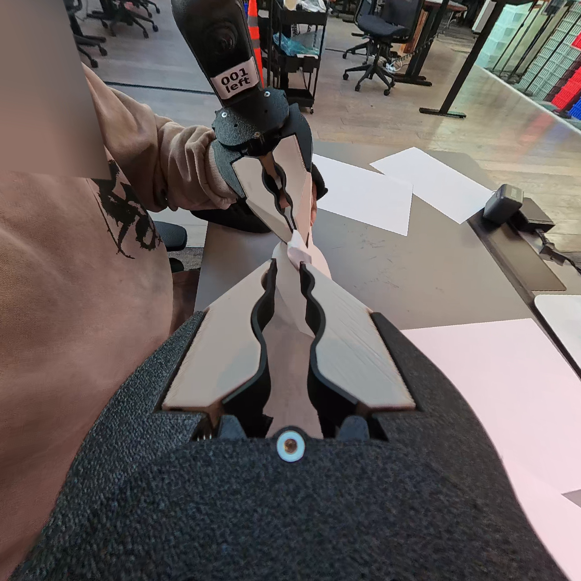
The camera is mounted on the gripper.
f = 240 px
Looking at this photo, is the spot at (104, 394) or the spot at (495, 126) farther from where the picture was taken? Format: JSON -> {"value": "spot at (495, 126)"}
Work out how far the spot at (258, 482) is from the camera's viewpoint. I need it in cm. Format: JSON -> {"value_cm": 4.7}
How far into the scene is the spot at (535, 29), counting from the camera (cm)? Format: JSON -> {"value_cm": 377.5}
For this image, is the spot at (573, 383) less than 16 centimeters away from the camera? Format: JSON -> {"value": false}
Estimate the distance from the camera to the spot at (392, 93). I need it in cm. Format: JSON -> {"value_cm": 310.0}
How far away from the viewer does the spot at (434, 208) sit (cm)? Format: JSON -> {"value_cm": 58.0}
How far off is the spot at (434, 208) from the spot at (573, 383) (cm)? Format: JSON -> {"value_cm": 40.5}
